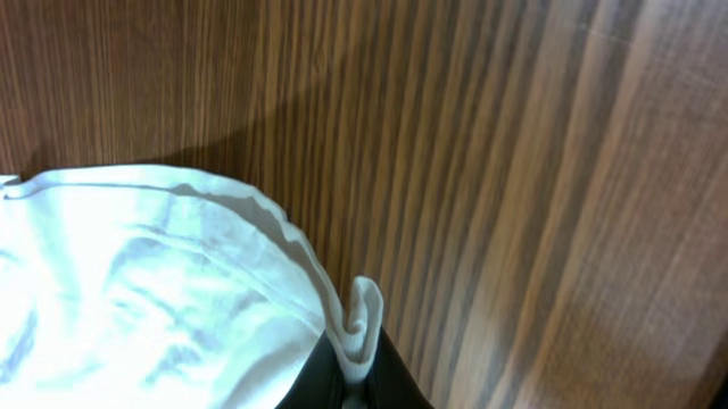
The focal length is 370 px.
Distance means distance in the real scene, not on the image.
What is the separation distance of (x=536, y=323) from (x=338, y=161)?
0.123 meters

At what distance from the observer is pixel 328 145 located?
16.4cm

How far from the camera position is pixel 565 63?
0.466 feet

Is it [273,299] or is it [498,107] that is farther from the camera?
[273,299]

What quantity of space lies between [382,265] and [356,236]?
0.062 ft

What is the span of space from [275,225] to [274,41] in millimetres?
81

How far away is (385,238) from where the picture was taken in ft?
0.570

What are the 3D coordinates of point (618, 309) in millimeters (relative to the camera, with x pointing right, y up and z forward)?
(120, -50, 170)

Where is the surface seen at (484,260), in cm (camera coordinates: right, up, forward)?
(5.7, -2.7, 17.1)

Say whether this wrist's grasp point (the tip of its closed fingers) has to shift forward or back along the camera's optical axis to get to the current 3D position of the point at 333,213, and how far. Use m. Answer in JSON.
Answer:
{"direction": "forward", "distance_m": 0.078}

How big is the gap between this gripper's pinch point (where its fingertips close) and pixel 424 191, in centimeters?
8.5

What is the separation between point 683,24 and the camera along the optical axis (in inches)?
5.27

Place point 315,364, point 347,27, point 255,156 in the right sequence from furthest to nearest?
point 255,156 → point 347,27 → point 315,364

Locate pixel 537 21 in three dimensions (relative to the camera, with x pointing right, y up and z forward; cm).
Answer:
(6.7, 6.9, 13.9)

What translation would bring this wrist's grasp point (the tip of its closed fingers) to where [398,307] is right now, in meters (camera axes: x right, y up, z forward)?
(0.019, -0.017, 0.090)

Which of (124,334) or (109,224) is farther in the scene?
(124,334)

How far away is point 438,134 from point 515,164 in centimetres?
3.5

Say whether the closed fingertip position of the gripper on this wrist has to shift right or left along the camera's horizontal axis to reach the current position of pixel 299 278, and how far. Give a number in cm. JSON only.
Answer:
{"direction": "left", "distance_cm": 2.8}

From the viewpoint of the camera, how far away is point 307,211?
17.4 centimetres

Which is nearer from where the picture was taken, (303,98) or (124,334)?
(303,98)

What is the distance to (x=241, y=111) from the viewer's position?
164 mm

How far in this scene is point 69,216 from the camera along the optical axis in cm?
18.7

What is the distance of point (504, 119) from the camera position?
151mm

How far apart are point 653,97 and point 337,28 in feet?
0.416

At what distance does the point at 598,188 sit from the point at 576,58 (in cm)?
5.4

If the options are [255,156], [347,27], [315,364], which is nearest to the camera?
[315,364]

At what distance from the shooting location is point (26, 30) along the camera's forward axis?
16.6 centimetres
